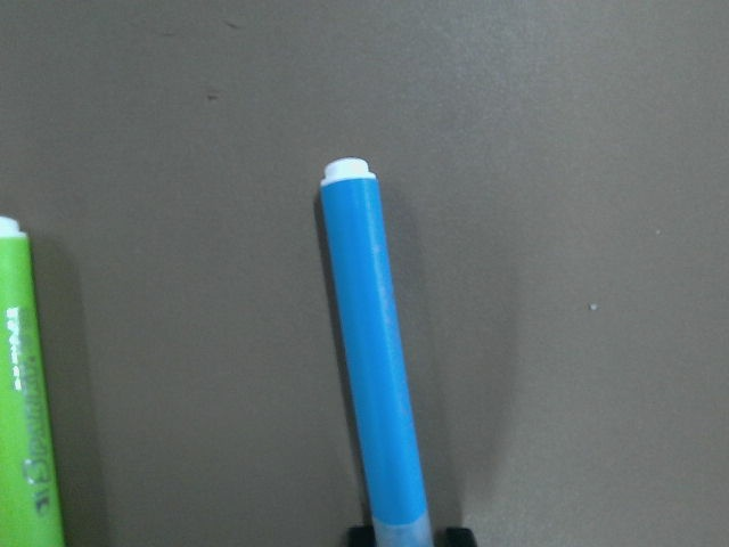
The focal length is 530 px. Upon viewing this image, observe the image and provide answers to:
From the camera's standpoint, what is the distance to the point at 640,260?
0.509ft

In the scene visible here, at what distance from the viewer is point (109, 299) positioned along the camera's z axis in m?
0.149

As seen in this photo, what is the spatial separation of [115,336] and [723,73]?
19.4cm

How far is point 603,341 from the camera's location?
6.10 inches

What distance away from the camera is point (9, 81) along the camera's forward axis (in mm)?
147

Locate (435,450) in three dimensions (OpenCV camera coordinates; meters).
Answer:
(0.021, 0.052, 0.153)

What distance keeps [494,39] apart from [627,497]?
5.54 inches

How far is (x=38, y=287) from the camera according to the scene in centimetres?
14.8

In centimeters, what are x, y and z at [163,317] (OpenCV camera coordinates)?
(-5.7, 1.3, 15.0)

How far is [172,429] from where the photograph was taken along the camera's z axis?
0.150 meters

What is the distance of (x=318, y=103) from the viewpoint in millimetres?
151

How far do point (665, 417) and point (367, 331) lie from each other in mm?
95

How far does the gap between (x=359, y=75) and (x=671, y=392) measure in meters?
0.131

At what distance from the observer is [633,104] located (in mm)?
154

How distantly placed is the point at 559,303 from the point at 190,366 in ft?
0.356

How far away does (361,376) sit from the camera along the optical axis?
0.452 ft

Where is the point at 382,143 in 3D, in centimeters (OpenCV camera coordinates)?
(0.5, -3.7, 15.2)

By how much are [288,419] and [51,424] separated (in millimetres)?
67
